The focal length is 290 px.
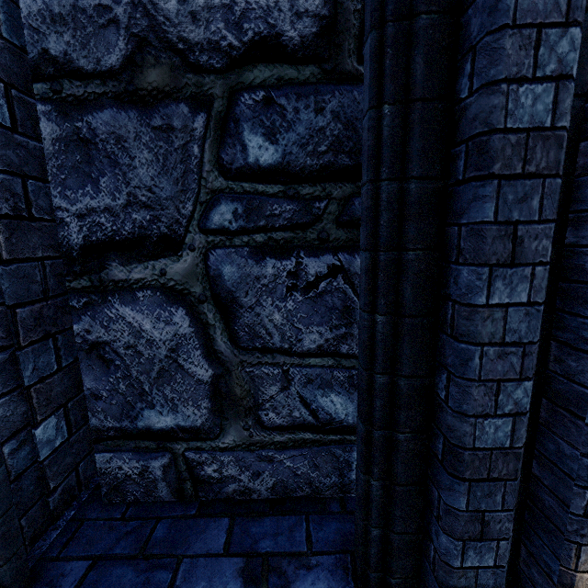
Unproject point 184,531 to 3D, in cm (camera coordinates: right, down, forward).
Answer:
(-53, 114, 141)

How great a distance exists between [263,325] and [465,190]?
38.1 inches

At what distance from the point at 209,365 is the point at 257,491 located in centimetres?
76

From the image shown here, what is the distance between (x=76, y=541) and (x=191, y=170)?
5.87 ft

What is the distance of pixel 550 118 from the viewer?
672mm

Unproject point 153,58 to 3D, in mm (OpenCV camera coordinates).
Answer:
(-567, -954, 1190)

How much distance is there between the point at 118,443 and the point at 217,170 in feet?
4.73

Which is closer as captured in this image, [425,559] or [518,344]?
[518,344]

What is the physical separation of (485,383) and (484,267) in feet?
1.03

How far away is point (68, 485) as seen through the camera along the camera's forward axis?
155 cm

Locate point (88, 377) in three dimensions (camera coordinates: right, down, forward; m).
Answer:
(-1.01, 0.41, 1.44)

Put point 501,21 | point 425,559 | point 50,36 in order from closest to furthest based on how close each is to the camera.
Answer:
point 501,21
point 425,559
point 50,36

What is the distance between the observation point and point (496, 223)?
2.34 feet

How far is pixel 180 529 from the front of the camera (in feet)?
4.66

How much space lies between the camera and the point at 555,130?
0.68 metres

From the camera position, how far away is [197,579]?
121cm

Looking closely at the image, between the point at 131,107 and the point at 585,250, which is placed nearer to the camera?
the point at 585,250

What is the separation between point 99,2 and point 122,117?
0.41 meters

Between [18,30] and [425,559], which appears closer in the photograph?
[425,559]

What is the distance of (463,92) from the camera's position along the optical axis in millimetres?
749

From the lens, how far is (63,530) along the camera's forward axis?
143 centimetres

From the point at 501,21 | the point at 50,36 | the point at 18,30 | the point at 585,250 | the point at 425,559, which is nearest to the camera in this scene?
the point at 501,21

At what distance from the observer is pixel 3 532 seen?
1.08m
